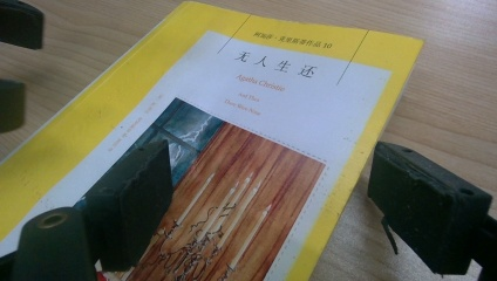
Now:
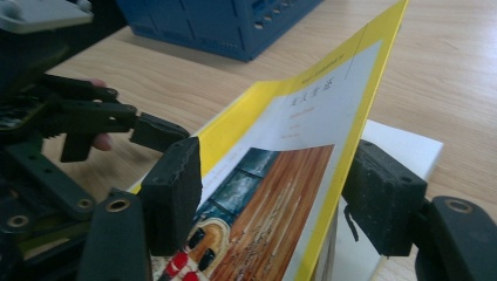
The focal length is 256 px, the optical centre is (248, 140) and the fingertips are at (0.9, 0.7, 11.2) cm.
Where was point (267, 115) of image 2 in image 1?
[199, 55]
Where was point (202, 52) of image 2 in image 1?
out of view
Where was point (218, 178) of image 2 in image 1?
[129, 136]
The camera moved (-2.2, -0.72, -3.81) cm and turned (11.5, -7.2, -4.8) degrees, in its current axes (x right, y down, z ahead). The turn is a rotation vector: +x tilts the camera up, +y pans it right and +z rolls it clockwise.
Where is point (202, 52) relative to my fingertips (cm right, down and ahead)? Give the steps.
In image 1: out of view, so can't triangulate
Depth by eye ≈ 32.6 cm
Right of the camera = (x - centre x) · depth / focal length = (202 - 248) · 32.6 / 256 = -5.9 cm
Down from the camera = (y - centre y) · depth / focal length = (52 - 140) · 32.6 / 256 = -11.2 cm
Offset = (right, down, depth) - fingertips = (-5.9, -11.2, 32.6) - (0.9, 0.7, 11.2) = (-6.8, -11.9, 21.4) cm
Is that point where the fingertips would close? no
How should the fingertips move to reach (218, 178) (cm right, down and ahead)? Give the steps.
In image 1: (129, 136)
Lens distortion: small
Without the rotation = (129, 136) rotated by (-11.5, 7.2, 4.8) degrees = (164, 178)
Parallax in x = 164 - 218 = -54 px
Pixels from centre = 164 - 248 = -84 px
Depth = (focal length · move right - pixels from centre · move ahead) / parallax = (256 · (-2.2) - (-84) · (-3.81)) / (-54) = (-563.2 - 320.04) / (-54) = -883.24 / (-54) = 16.4 cm
Right of the camera = (x - centre x) · depth / focal length = (218 - 248) · 16.4 / 256 = -1.9 cm
Down from the camera = (y - centre y) · depth / focal length = (178 - 140) · 16.4 / 256 = 2.4 cm
Offset = (right, down, depth) - fingertips = (-1.9, 2.4, 16.4) - (0.9, 0.7, 11.2) = (-2.8, 1.7, 5.2) cm
Is that point where the fingertips would close? no
